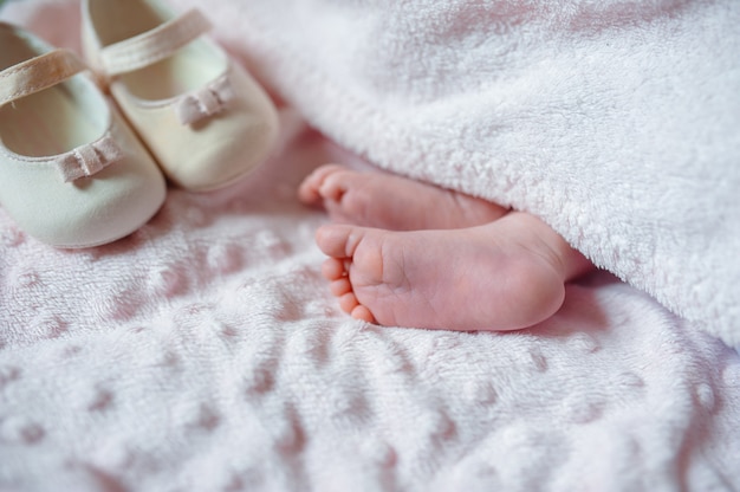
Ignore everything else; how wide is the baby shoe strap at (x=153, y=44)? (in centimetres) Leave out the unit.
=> 1.1
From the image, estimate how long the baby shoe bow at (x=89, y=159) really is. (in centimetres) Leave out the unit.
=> 1.9
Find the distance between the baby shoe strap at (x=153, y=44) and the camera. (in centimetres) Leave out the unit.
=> 31.7
